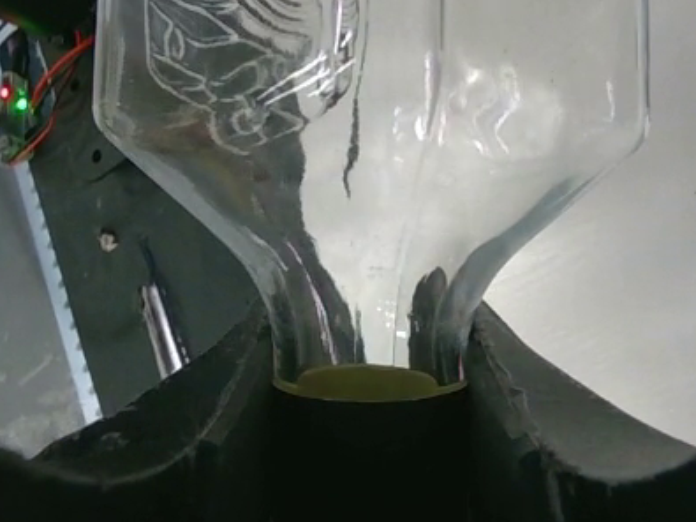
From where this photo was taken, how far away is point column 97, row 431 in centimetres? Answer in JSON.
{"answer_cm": 8.4}
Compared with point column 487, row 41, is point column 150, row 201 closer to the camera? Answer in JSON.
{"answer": false}
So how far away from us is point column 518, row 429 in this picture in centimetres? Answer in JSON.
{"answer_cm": 8.2}
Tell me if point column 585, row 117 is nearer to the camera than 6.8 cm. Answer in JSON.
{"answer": false}
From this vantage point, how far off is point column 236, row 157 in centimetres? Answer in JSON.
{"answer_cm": 10.6}
